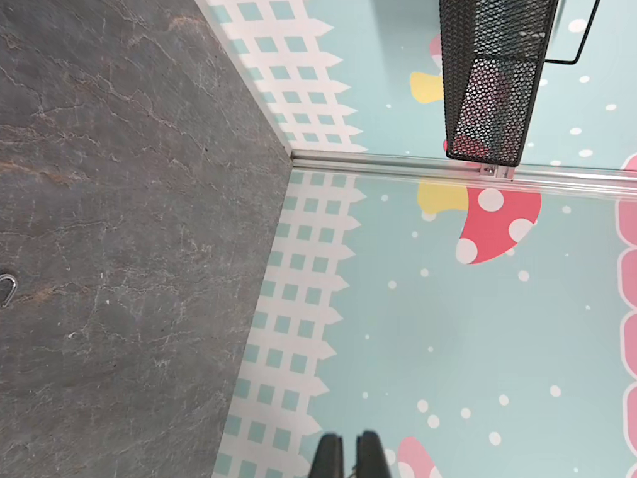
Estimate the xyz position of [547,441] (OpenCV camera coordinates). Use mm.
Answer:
(355, 291, 643)

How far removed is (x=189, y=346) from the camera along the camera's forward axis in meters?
0.62

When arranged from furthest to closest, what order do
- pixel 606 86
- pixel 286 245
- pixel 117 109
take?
pixel 286 245 → pixel 606 86 → pixel 117 109

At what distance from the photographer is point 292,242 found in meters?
0.89

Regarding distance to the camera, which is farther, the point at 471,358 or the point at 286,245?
the point at 286,245

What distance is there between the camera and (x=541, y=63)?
48.8 cm

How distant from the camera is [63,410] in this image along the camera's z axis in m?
0.44

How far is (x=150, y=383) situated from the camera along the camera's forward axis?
1.823ft

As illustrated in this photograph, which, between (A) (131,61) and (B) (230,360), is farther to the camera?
(B) (230,360)

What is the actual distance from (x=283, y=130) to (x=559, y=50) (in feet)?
1.70

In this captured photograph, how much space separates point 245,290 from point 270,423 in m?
0.23

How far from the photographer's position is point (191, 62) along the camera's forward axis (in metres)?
0.55

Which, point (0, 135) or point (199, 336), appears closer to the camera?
point (0, 135)

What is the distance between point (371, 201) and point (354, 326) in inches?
9.51

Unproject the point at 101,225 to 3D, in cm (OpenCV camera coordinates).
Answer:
(-22.4, -1.5, 45.5)

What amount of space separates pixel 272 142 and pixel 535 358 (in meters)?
0.58

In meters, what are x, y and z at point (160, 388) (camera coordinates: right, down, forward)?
(-0.204, 0.181, 0.576)

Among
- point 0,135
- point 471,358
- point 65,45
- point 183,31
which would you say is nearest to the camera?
point 0,135

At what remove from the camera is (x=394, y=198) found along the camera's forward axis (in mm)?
856

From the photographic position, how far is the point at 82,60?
1.337 ft

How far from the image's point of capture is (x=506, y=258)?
0.75 m

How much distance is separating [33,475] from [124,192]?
0.27m

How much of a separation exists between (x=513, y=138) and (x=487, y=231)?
13.08 inches
